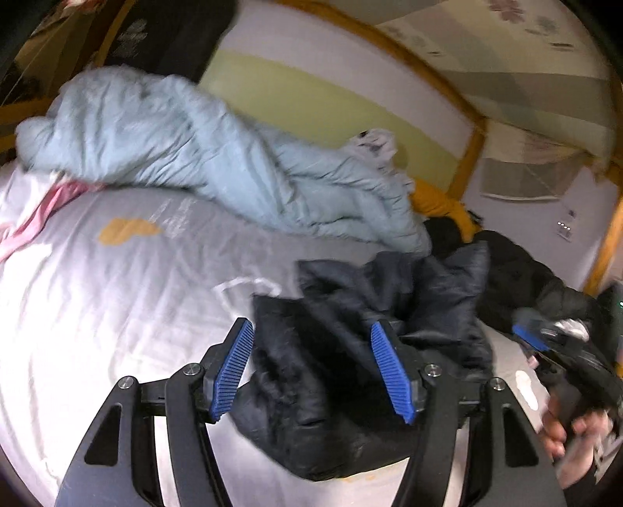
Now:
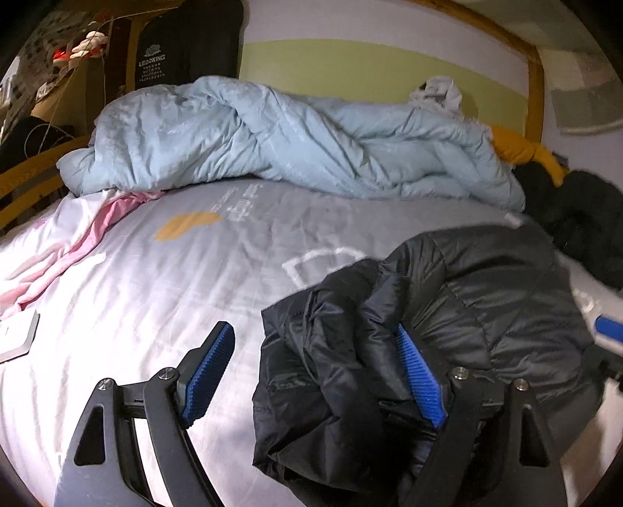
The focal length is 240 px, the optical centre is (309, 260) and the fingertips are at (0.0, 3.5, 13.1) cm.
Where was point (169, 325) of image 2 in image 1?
[124, 335]
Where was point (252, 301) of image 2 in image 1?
[192, 319]
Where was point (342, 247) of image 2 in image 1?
[261, 278]
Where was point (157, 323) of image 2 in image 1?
[114, 332]
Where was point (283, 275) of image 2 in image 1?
[214, 298]
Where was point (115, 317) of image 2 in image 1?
[71, 320]
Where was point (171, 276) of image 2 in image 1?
[119, 286]
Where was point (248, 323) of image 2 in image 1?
[192, 338]
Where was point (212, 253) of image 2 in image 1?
[154, 268]
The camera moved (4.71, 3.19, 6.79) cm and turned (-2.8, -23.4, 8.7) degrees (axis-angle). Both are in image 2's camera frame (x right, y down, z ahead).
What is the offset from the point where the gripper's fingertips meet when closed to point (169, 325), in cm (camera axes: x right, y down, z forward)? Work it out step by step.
Same point in image 1: (124, 335)
Lens distortion: too large to triangulate
Estimated depth ≈ 21.5 cm
Right of the camera ≈ -14.8 cm
Down from the camera ≈ 6.9 cm
From the fingertips = (right, down, depth) − fingertips = (-14.8, 6.9, 21.5) − (0.0, 3.5, 13.1) = (-14.8, 3.4, 8.4) cm
Would the fingertips close on that exact spot? no
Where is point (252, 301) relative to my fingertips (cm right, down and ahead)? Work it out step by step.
Same point in image 1: (192, 319)
Lens distortion: too large to triangulate
Estimated depth ≈ 26.3 cm
Right of the camera ≈ -6.5 cm
Down from the camera ≈ 4.7 cm
From the fingertips = (right, down, depth) − fingertips = (-6.5, 4.7, 26.3) − (0.0, 3.5, 13.1) = (-6.5, 1.2, 13.2) cm
Would the fingertips close on that exact spot? no
